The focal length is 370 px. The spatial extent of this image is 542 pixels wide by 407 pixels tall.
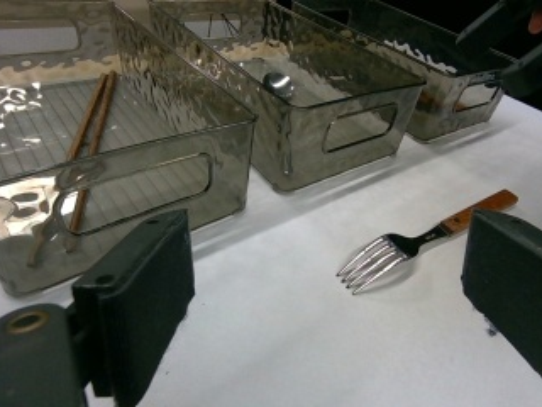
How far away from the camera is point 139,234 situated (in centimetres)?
8.5

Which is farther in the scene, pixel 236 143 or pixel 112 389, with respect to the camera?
pixel 236 143

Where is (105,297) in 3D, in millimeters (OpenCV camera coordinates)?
(-27, 16, 63)

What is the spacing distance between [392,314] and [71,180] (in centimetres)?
19.0

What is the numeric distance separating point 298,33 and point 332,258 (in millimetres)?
305

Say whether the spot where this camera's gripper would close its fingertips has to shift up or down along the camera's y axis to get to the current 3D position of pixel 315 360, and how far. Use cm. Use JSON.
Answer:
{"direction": "down", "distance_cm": 7.6}

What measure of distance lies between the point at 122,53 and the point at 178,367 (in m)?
0.33

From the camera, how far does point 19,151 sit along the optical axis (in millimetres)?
297

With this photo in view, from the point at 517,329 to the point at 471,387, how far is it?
144 millimetres

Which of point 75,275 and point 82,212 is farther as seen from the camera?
point 82,212

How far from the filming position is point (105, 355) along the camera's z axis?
66mm

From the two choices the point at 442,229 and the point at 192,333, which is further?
the point at 442,229

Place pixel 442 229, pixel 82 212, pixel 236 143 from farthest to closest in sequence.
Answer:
pixel 442 229 → pixel 82 212 → pixel 236 143

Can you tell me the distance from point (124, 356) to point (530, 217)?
35.5cm

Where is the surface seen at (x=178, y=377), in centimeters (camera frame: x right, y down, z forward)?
(-4.4, 8.4, 18.2)

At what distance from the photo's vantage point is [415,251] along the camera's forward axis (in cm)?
24.3

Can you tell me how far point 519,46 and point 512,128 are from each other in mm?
213

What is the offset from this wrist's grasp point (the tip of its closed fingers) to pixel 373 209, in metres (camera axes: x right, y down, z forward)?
(0.065, -0.003, 0.182)

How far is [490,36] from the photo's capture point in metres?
0.27

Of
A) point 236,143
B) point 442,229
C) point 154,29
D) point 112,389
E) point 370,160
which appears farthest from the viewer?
point 154,29

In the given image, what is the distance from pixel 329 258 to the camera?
0.820ft

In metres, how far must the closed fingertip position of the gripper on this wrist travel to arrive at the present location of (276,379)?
0.11

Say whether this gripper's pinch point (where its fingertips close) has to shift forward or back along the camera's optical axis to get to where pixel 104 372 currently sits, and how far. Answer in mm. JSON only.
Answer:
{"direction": "back", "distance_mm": 44}

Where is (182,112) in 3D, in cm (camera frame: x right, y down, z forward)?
(-7.5, -7.7, 32.0)

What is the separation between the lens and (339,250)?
25.7 cm

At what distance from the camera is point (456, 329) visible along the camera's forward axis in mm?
215

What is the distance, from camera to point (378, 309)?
0.22 meters
